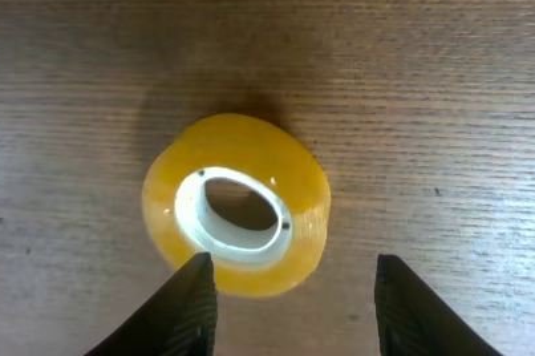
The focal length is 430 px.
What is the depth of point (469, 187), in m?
0.137
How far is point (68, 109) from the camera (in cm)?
14.4
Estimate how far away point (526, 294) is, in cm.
14.7
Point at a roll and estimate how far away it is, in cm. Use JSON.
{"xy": [231, 148], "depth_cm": 12.4}
